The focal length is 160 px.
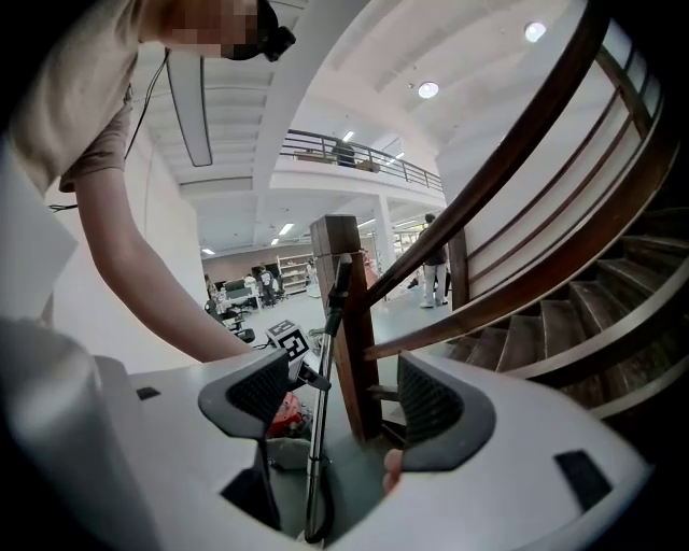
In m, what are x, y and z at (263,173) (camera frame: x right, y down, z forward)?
(-1.075, -1.325, 1.838)

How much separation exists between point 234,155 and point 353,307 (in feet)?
7.444

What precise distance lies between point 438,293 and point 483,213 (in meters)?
1.924

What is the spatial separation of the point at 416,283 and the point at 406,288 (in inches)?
12.42

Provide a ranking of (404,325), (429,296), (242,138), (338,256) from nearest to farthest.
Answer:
(338,256) < (242,138) < (404,325) < (429,296)

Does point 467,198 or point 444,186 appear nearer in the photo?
point 467,198

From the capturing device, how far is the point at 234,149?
1.390 meters

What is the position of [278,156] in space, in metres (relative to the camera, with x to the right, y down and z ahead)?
(-0.723, -1.287, 1.495)

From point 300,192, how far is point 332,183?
591mm

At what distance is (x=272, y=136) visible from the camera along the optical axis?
1.242 m

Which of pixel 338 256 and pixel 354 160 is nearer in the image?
pixel 338 256

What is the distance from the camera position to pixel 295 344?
31.5cm

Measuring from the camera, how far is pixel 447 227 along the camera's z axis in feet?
0.934

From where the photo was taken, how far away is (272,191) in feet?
7.546

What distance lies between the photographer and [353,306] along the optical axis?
25.17 inches

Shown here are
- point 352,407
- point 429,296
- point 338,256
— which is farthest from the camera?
point 429,296

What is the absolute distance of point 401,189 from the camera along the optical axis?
368.9cm

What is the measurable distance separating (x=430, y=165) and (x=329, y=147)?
12.938 ft

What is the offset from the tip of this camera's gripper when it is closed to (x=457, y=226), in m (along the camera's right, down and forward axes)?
(0.229, -0.144, 0.168)

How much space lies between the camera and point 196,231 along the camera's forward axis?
2.402m

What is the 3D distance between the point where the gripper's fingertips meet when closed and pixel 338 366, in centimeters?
75.7

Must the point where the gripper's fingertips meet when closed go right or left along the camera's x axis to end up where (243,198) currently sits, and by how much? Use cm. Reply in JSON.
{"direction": "left", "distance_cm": 187.7}

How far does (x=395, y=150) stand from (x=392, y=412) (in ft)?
20.201

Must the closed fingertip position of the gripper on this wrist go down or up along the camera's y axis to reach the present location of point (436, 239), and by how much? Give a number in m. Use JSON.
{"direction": "up", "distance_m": 0.124}

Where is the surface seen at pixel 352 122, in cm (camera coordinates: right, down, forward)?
(22.7, -390.8, 329.6)

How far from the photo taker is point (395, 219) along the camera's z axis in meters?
4.852

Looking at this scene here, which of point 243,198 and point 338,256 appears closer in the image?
point 338,256
